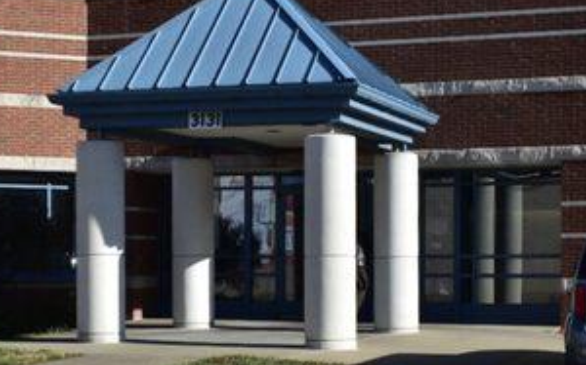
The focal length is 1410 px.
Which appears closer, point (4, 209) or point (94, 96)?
point (94, 96)

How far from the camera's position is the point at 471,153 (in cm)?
2263

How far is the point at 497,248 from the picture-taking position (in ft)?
77.0

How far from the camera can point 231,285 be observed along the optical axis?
24939 mm

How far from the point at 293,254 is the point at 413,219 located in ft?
14.4

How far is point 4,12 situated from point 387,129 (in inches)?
312

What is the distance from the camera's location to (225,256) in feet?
82.1

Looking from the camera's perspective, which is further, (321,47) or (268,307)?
(268,307)

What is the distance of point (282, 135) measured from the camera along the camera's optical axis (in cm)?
2015

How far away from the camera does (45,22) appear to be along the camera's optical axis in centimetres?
2421

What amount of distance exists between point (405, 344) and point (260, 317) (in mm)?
6467

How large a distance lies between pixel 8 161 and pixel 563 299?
9414mm

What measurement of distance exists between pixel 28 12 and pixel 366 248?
281 inches

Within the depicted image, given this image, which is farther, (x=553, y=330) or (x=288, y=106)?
(x=553, y=330)

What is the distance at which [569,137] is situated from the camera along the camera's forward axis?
72.7 ft

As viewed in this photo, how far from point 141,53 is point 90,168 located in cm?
169

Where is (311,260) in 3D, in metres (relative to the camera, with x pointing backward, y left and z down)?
(-17.78, -0.23, 0.98)

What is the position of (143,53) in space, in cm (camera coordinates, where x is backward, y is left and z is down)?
(-1888, 201, -173)

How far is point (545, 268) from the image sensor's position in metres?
23.1

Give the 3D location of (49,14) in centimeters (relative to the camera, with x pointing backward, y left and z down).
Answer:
(-2426, 421, -291)

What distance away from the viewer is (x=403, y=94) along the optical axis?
20.3 meters
